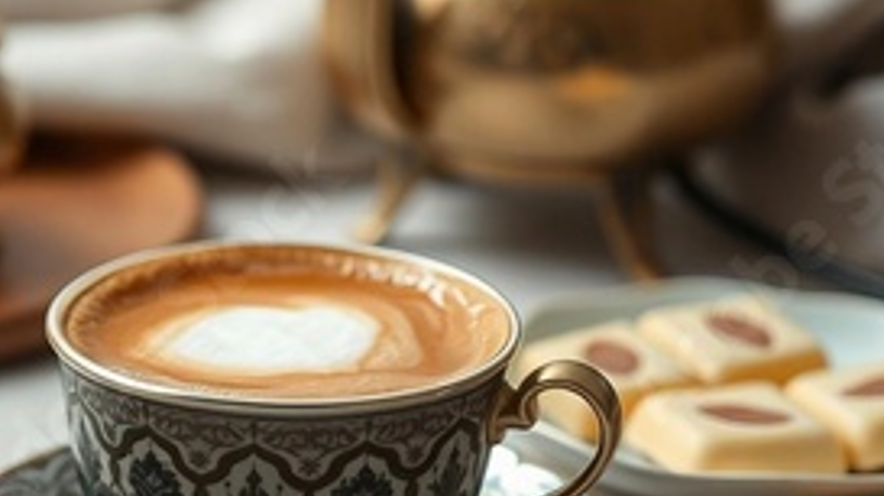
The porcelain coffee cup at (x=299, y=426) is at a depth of 778 millimeters.
